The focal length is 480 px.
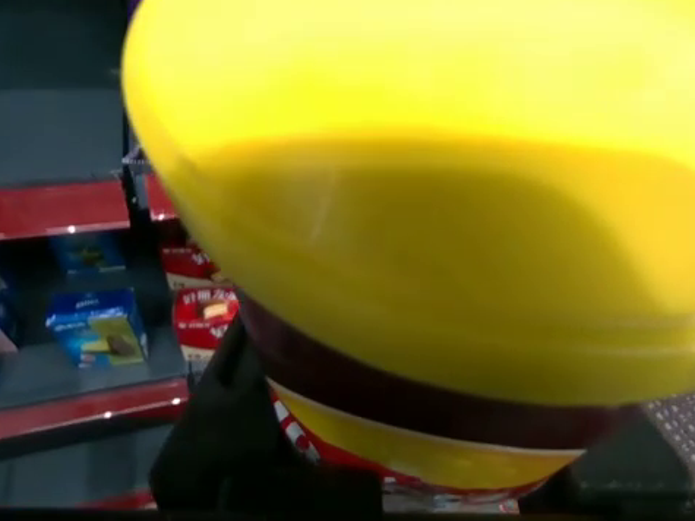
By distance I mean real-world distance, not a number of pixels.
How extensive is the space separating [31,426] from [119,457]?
0.380 meters

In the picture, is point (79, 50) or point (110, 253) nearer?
point (79, 50)

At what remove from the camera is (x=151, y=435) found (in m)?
1.050

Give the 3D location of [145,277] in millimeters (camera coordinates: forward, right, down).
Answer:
(803, -334, 29)

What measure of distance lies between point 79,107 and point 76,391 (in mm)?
442

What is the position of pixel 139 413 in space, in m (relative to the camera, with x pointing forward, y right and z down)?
(0.743, -0.318, 0.235)

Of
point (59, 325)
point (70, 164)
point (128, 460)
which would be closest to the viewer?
point (70, 164)

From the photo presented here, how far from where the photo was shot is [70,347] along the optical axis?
669 millimetres

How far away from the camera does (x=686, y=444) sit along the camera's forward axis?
0.487 metres

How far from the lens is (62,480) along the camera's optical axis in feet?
3.257

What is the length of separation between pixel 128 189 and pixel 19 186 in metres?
0.077

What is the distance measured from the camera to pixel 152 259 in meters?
0.816

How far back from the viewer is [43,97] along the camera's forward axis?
44.5cm

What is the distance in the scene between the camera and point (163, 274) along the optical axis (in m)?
0.808

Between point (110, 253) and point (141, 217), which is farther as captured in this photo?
point (110, 253)

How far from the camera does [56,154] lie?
40.5cm

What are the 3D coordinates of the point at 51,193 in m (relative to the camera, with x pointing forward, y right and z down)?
(0.389, -0.236, -0.053)

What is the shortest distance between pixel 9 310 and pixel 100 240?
0.161 metres

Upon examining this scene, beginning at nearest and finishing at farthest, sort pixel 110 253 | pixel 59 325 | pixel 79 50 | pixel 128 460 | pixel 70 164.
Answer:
pixel 70 164 < pixel 79 50 < pixel 59 325 < pixel 110 253 < pixel 128 460

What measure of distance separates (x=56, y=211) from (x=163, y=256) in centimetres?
35.8

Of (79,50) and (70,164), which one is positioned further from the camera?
(79,50)

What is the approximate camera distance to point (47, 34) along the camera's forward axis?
0.500 metres

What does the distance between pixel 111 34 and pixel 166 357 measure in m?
0.452
